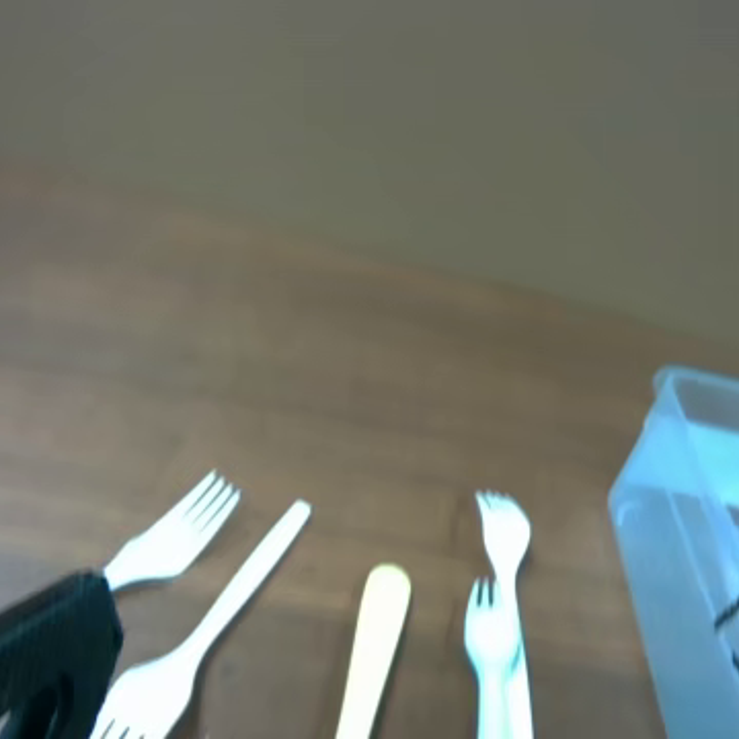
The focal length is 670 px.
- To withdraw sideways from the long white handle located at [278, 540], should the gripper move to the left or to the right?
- right
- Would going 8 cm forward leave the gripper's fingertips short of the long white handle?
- yes
